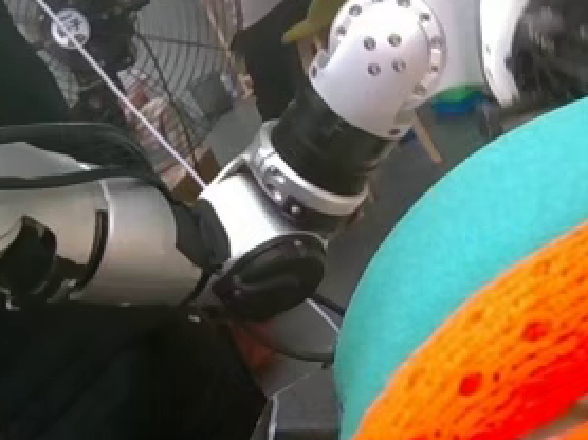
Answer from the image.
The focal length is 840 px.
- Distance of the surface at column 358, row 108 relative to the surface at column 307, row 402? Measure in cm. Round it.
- About 34 centimeters.
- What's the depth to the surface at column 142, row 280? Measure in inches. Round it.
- 16 inches or so.
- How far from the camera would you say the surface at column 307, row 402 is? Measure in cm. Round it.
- 8 centimeters or so.
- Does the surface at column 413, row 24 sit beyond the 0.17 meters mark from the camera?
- Yep.
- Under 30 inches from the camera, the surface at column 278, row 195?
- Yep.
